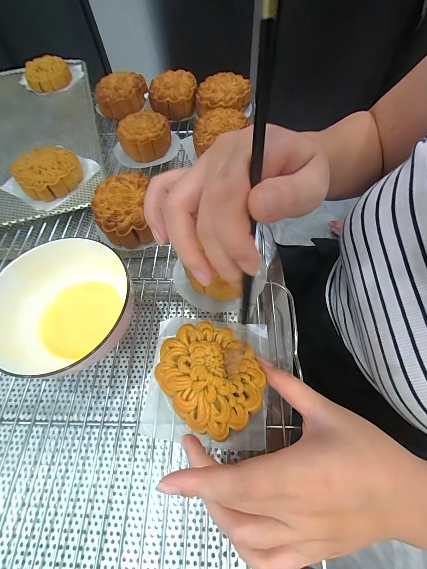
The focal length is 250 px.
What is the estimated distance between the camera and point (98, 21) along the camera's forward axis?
1571 millimetres

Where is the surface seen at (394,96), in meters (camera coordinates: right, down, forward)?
(0.186, -0.193, 0.260)

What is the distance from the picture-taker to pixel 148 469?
0.22m

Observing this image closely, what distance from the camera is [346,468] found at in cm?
15.3

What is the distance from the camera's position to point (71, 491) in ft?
0.70

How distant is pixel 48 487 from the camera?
8.51 inches

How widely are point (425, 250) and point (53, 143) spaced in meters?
0.52

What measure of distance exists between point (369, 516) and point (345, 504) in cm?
1.9

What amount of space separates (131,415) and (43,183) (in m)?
0.29

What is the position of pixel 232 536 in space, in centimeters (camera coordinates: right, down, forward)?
(1.1, 14.7, 15.0)

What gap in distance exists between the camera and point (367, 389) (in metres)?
0.33

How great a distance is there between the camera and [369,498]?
0.15 metres

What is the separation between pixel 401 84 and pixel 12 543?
1.751ft

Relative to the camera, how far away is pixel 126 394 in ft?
0.80

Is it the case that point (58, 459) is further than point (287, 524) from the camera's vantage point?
Yes

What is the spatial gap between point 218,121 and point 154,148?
93 mm

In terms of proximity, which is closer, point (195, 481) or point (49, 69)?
point (195, 481)

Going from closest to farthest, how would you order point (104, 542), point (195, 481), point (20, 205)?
point (195, 481) → point (104, 542) → point (20, 205)

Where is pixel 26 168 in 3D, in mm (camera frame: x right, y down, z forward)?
(-239, -148, 324)

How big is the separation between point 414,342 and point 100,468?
27.4 cm

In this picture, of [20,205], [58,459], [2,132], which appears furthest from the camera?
[2,132]

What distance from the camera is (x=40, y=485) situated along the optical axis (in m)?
0.22
